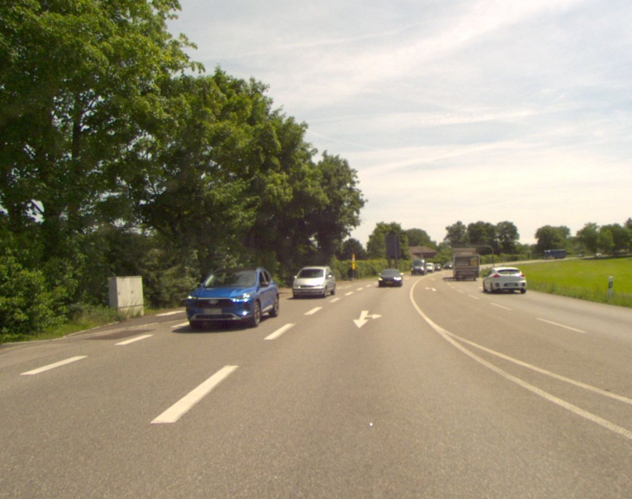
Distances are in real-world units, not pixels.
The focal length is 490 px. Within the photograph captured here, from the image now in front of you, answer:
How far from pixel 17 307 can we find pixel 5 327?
0.57 metres

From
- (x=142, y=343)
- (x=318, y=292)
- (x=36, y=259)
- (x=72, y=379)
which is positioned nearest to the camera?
(x=72, y=379)

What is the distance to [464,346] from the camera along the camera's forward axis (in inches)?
379

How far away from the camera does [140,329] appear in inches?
565

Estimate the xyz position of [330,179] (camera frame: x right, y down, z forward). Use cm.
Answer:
(138, -571, 4005)

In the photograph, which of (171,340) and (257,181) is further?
(257,181)

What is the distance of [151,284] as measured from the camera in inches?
736

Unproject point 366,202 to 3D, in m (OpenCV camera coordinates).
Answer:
(5.18, -4.60, 48.36)

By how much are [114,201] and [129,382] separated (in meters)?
13.9

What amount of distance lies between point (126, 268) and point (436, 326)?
11.6m

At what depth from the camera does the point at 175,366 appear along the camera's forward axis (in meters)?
8.75

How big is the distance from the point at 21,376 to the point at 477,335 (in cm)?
918

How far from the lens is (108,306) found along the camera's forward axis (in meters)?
15.8

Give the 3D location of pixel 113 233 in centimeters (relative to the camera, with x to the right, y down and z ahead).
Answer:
(-717, -56, 1788)

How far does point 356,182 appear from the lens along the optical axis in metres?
47.9

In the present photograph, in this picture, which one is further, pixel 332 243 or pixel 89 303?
pixel 332 243

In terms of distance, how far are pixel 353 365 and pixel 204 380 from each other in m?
2.48

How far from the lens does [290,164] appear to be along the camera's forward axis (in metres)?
32.5

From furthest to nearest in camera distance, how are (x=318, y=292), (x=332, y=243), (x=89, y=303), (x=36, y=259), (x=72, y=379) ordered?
1. (x=332, y=243)
2. (x=318, y=292)
3. (x=89, y=303)
4. (x=36, y=259)
5. (x=72, y=379)

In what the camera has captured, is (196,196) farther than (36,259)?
Yes

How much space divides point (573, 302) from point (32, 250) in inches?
759

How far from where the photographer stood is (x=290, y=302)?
24.1 meters

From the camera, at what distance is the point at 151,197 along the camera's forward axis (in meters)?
20.8
